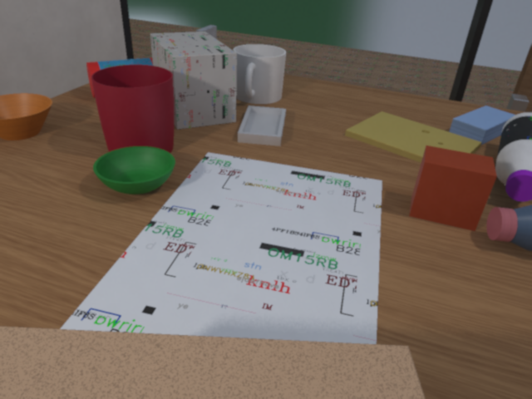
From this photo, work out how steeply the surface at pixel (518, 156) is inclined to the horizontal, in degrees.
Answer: 39
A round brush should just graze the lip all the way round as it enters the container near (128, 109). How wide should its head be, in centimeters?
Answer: 8.5
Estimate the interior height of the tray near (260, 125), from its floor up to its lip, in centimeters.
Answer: 0.8
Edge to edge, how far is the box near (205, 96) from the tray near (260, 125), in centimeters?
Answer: 1.3
